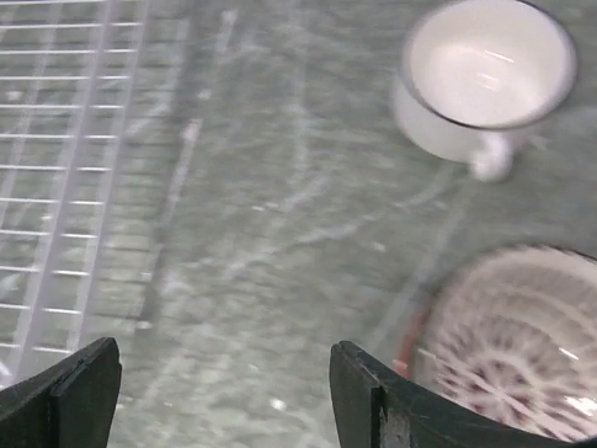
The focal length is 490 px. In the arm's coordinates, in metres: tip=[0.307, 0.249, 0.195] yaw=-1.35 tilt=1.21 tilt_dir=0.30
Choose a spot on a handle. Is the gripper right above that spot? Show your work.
Handle: at (489, 160)
Spot straight below the gripper: (288, 402)
Offset right in the picture ≈ 0.136 m
Offset up in the picture ≈ 0.148 m
Picture right, in the arm's axes = (cos(yaw), sin(yaw)) = (cos(-1.35), sin(-1.35)) = (0.219, -0.976)
Picture up, in the arm's axes = (-sin(yaw), cos(yaw)) = (0.976, 0.219)
Move = offset right · picture right + offset up · picture up = 0.136 · (0.219, -0.976) + 0.148 · (0.976, 0.219) = (0.174, -0.100) m
Goal = tip + move = (0.307, 0.249) + (0.174, -0.100) = (0.481, 0.149) m
Length of the move = √(0.174² + (-0.100)²) = 0.201 m
Lined up (within 0.02 m)? 0.201 ≥ 0.02, so no
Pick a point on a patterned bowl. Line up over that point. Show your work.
Patterned bowl: at (520, 341)
Spot straight below the gripper: (288, 402)
Offset right in the picture ≈ 0.119 m
Offset up in the picture ≈ 0.020 m
Picture right, in the arm's axes = (cos(yaw), sin(yaw)) = (cos(-1.35), sin(-1.35)) = (0.219, -0.976)
Picture up, in the arm's axes = (-sin(yaw), cos(yaw)) = (0.976, 0.219)
Move = offset right · picture right + offset up · picture up = 0.119 · (0.219, -0.976) + 0.020 · (0.976, 0.219) = (0.046, -0.112) m
Goal = tip + move = (0.307, 0.249) + (0.046, -0.112) = (0.353, 0.137) m
Length of the move = √(0.046² + (-0.112)²) = 0.121 m
Lined up to begin with (within 0.02 m)? 0.121 ≥ 0.02, so no
